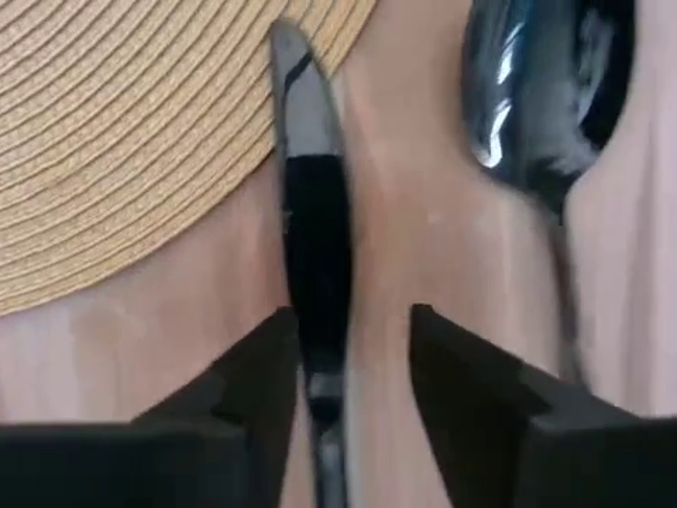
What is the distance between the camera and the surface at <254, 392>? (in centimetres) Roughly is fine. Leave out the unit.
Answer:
6
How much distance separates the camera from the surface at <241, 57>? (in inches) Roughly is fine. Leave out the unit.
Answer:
5
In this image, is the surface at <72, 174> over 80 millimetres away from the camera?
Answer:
yes
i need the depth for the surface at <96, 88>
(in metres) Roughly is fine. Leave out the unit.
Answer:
0.13
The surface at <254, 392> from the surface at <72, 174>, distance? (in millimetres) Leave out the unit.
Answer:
101
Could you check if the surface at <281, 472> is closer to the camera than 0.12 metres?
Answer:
yes
